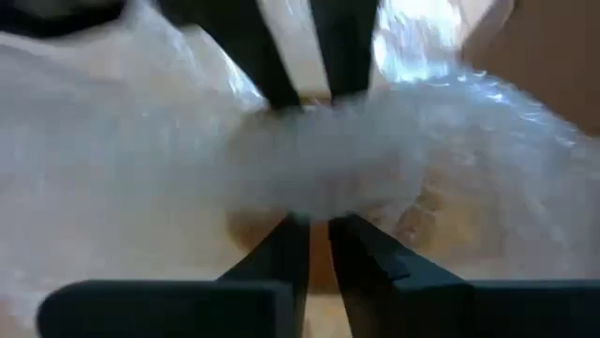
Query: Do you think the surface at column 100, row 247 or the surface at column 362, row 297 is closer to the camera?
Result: It's the surface at column 362, row 297.
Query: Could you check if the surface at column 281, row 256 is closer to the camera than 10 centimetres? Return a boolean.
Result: true
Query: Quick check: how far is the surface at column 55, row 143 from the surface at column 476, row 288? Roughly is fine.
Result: Close to 21 centimetres.
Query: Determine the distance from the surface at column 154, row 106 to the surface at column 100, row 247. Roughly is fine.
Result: 9 centimetres or so.
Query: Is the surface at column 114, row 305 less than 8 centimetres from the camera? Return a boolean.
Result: true
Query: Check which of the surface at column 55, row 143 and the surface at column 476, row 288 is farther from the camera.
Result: The more distant is the surface at column 55, row 143.
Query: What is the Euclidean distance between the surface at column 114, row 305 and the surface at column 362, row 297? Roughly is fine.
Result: About 5 centimetres, straight-line.
